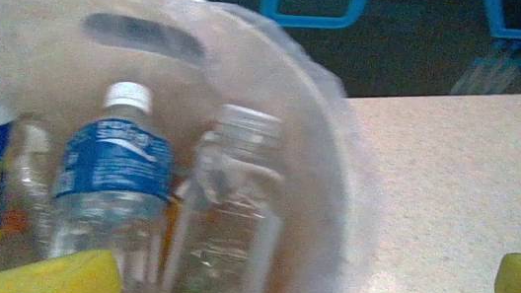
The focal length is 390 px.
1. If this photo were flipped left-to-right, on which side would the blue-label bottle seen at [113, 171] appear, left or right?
Right
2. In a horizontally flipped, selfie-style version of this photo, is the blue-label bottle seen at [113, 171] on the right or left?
Right
